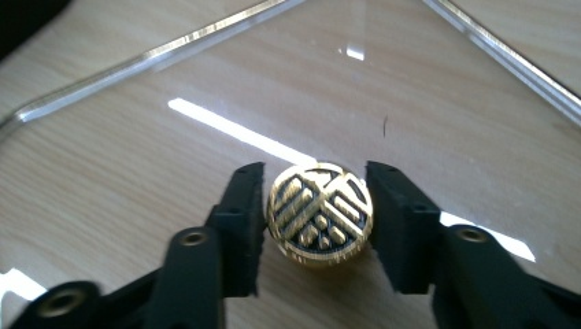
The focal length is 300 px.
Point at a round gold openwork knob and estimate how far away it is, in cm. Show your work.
Pixel: (319, 209)
Edges: (267, 214), (372, 214)
Apparent size = 372 − 267 = 105 px
Actual size ≈ 2.8 cm
Distance from the camera = focal length × actual size ÷ apparent size = 300 × 2.8 ÷ 105 = 8.0 cm
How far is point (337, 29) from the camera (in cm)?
16.4
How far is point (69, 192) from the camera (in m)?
0.129
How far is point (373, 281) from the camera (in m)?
0.108
